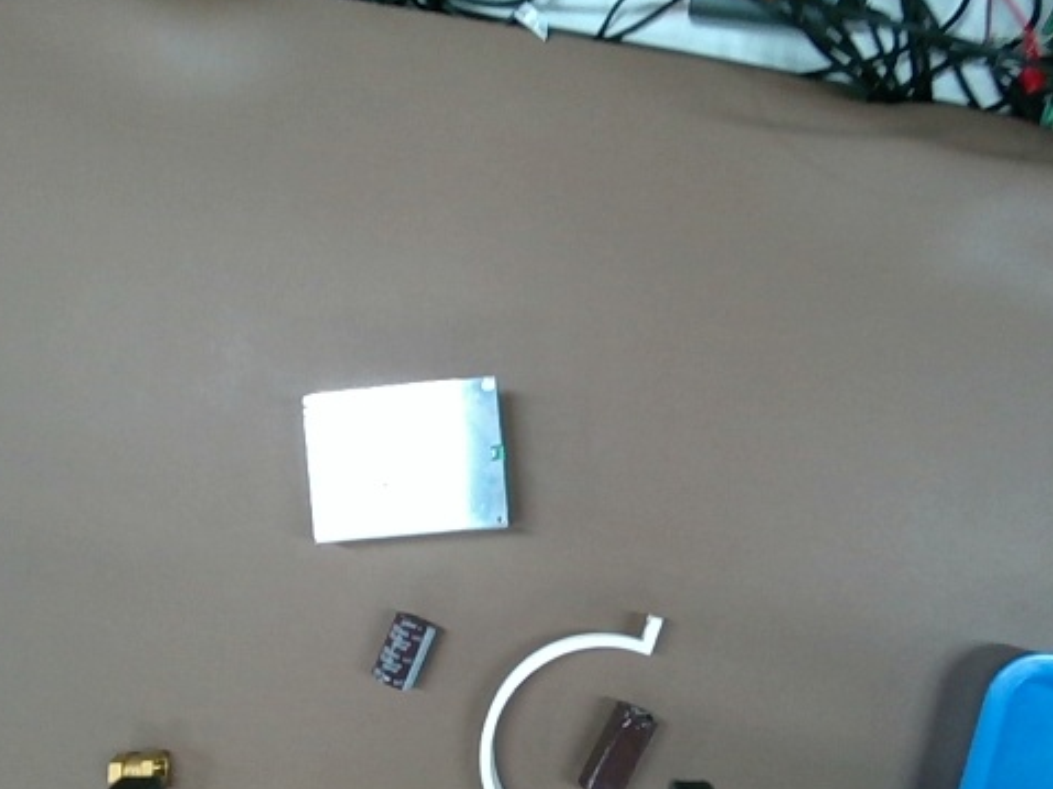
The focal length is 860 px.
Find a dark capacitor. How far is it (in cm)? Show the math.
Pixel: (405, 647)
Edge pixels: (389, 687), (420, 618)
Span in the image = √((420 - 389)² + (687 - 618)²) = 76 px
Actual span ≈ 5.0 cm
Depth = focal length × actual span / span in the image = 860 × 5.0 / 76 = 56.6 cm
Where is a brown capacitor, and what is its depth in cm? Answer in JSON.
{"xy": [616, 750], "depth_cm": 55.5}
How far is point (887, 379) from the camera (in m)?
0.56
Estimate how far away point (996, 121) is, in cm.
55.9
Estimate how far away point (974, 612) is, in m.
0.56
